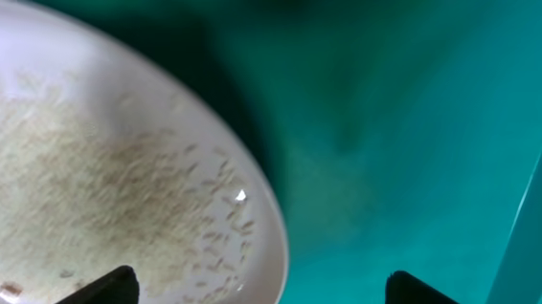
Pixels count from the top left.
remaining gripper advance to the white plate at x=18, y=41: 35 mm.
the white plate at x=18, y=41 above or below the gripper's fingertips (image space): Above.
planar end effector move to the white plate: Left by 76 mm; up by 67 mm.
